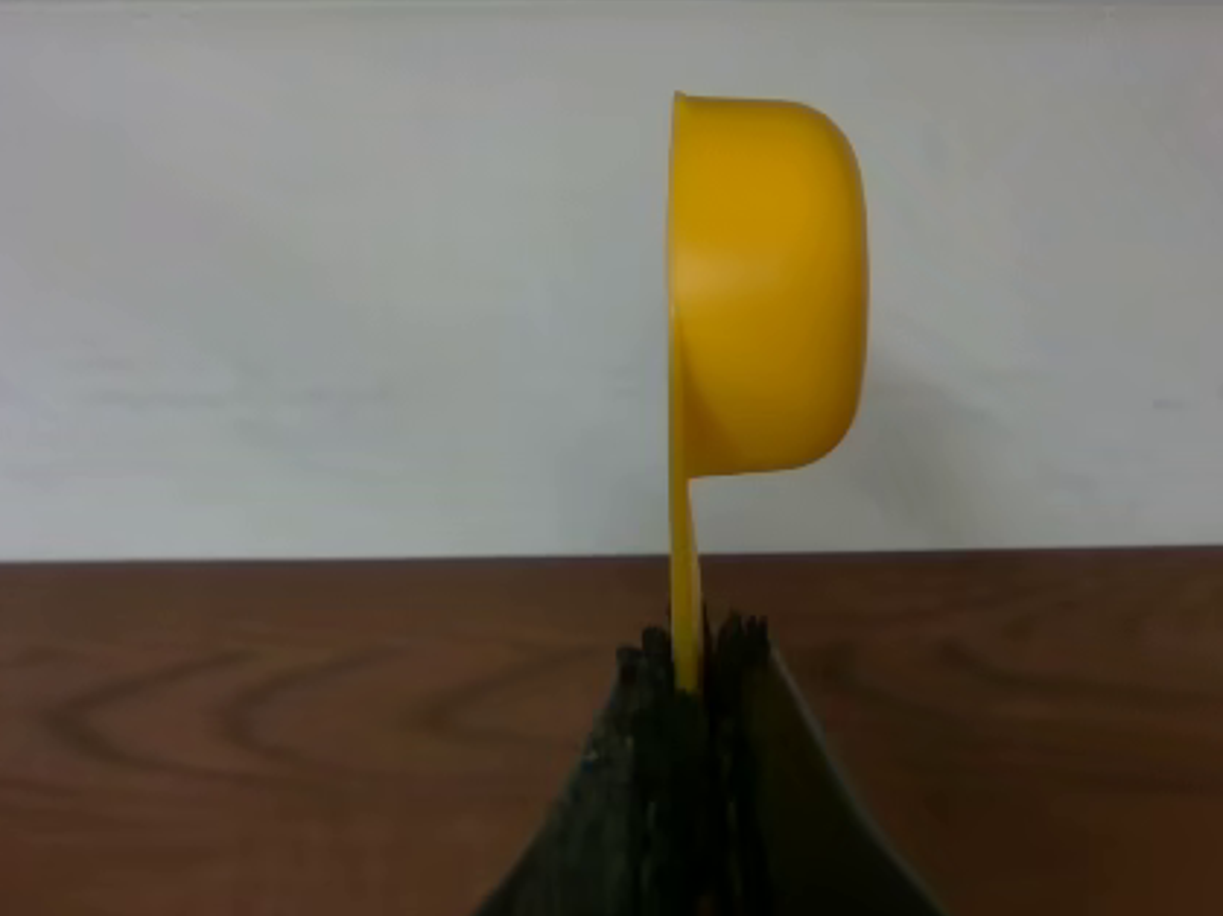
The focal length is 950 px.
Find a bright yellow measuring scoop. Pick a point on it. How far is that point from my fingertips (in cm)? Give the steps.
Where the fingertips would meet: at (674, 736), depth ≈ 9.5 cm
Bright yellow measuring scoop: at (766, 220), depth ≈ 10.9 cm
Forward = object depth - fingertip depth = 10.9 - 9.5 = 1.4 cm
Right of the fingertips ≈ 1.0 cm
Down from the fingertips ≈ -5.4 cm
Total distance = √(forward² + right² + down²) = √(1.4² + 1.0² + (-5.4)²) = 5.7 cm
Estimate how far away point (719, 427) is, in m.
0.11
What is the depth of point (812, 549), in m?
0.61
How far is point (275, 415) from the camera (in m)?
0.51
